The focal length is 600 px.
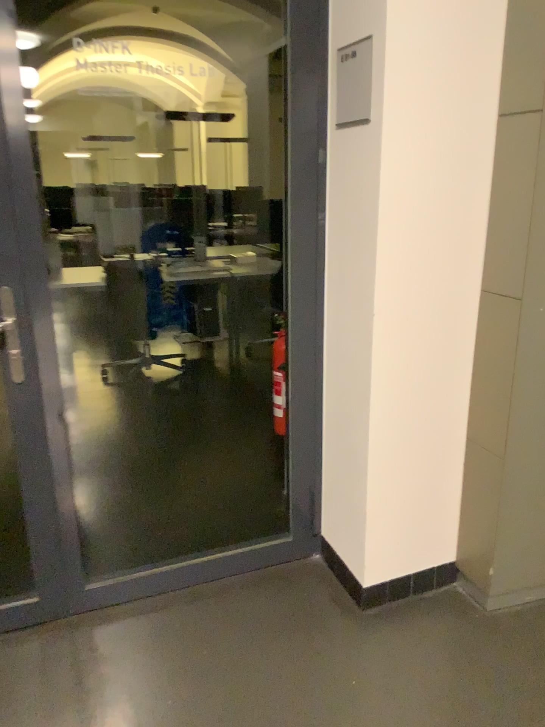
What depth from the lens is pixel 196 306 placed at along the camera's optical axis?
15.9ft

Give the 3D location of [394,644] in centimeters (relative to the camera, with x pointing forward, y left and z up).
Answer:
(191, -39, -92)

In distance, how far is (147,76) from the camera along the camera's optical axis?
1.72m

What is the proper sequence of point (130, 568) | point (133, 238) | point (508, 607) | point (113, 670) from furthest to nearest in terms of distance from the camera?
point (133, 238)
point (130, 568)
point (508, 607)
point (113, 670)

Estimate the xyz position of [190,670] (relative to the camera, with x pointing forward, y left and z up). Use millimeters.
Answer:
(1817, 246, -953)

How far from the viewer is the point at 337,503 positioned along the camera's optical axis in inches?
85.4

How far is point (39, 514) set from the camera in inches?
77.7

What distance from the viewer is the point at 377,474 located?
197 cm

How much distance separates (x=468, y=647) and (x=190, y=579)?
3.16ft

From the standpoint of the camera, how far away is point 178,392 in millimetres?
4090

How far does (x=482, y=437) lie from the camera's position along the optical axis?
1942mm

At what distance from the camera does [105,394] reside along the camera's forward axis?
4.09 meters

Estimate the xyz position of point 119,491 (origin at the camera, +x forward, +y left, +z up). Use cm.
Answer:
(286, 72, -65)

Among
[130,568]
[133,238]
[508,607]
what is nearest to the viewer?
[508,607]

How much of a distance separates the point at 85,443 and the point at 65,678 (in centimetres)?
172

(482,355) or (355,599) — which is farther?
(355,599)

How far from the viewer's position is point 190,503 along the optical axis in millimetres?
2758

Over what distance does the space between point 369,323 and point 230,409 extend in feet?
6.87

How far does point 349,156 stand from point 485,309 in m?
0.63

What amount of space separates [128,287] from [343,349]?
2.72 m

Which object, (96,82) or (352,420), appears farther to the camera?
(352,420)

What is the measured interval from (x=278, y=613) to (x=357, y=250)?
49.2 inches

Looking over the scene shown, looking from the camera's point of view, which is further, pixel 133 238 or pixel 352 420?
pixel 133 238
